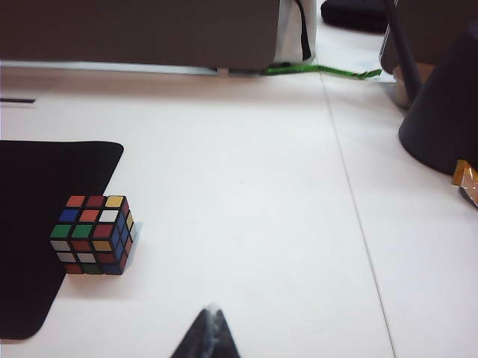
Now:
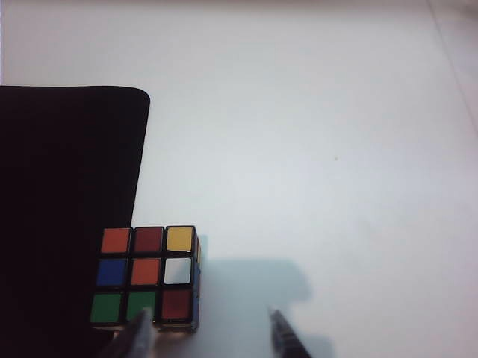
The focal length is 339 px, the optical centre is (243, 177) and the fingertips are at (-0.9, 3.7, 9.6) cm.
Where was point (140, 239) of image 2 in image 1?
[91, 200]
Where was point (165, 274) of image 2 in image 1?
[100, 217]
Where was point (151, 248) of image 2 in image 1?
[96, 205]
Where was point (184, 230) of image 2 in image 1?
[118, 197]
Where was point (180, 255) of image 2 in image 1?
[112, 209]
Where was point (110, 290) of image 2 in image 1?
[66, 223]
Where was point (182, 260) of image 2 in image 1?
[112, 211]
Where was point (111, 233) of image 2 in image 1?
[74, 197]
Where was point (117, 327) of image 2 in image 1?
[65, 241]
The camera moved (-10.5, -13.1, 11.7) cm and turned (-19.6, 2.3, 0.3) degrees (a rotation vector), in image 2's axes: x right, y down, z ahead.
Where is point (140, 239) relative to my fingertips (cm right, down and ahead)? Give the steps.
Match in image 1: (91, 200)
Lens distortion: small
Corrected for the turn = (91, 200) rotated by (19.6, -2.3, -0.3) degrees = (68, 82)
Disparity in y = 82 − 239 = -157 px
Pixels from centre = 82 − 177 = -95 px
Depth = (focal length × move down − pixels from centre × move ahead) / disparity = (339 × (-13.1) − (-95) × 11.7) / (-157) = (-4440.9 − (-1111.5)) / (-157) = -3329.4 / (-157) = 21.2 cm
Right of the camera = (x − centre x) × depth / focal length = (140 − 243) × 21.2 / 339 = -6.4 cm
Down from the camera = (y − centre y) × depth / focal length = (239 − 177) × 21.2 / 339 = 3.9 cm
Offset = (right, down, depth) − fingertips = (-6.4, 3.9, 21.2) − (-0.9, 3.7, 9.6) = (-5.5, 0.2, 11.6) cm
If I closed now, would that point be between the fingertips? no
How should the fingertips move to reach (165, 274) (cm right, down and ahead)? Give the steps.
Match in image 1: (100, 217)
Lens distortion: small
Corrected for the turn = (100, 217) rotated by (19.6, -2.3, -0.3) degrees = (81, 100)
Disparity in y = 100 − 274 = -174 px
Pixels from centre = 100 − 177 = -77 px
Depth = (focal length × move down − pixels from centre × move ahead) / disparity = (339 × (-13.1) − (-77) × 11.7) / (-174) = (-4440.9 − (-900.9)) / (-174) = -3540 / (-174) = 20.3 cm
Right of the camera = (x − centre x) × depth / focal length = (165 − 243) × 20.3 / 339 = -4.7 cm
Down from the camera = (y − centre y) × depth / focal length = (274 − 177) × 20.3 / 339 = 5.8 cm
Offset = (right, down, depth) − fingertips = (-4.7, 5.8, 20.3) − (-0.9, 3.7, 9.6) = (-3.8, 2.1, 10.7) cm
If I closed now, would that point be between the fingertips? no
